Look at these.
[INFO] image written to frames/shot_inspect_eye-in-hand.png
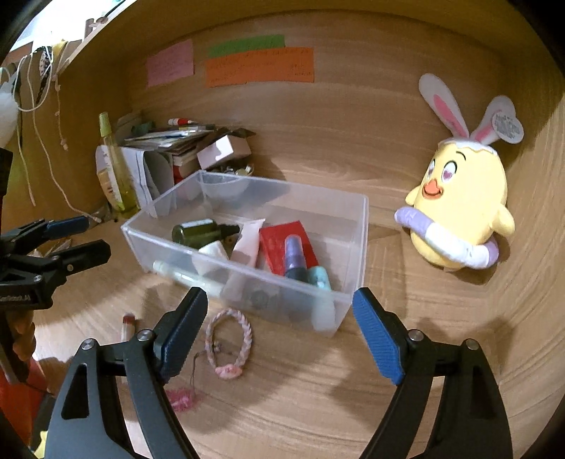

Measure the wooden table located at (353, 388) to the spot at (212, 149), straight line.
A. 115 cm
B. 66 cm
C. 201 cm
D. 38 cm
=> D
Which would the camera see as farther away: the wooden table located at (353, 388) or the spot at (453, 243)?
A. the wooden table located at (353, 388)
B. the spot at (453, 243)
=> B
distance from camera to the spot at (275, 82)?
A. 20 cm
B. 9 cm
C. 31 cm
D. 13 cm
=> C
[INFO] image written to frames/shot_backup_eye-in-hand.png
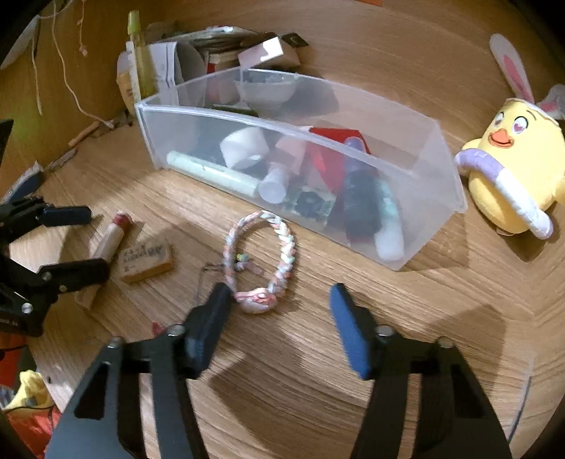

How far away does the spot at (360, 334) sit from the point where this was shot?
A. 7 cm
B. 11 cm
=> A
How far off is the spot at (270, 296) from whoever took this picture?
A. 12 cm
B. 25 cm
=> A
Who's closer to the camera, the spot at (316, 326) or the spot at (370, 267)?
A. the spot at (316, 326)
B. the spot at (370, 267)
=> A
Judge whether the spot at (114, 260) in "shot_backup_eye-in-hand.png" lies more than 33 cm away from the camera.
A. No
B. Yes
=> A
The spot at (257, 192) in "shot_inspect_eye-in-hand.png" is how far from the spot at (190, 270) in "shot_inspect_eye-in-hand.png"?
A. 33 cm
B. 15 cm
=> B
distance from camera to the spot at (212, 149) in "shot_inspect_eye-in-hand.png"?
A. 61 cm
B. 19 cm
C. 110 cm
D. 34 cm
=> D
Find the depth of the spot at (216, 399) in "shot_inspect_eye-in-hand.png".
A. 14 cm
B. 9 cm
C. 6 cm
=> A
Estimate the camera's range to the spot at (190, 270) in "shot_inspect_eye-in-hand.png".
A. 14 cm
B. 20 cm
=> B
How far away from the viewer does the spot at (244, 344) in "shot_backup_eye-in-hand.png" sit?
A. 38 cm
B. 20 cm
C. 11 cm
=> C
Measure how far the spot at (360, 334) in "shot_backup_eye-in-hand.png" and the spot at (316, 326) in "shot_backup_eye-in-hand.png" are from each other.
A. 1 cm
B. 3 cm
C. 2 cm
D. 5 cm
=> D
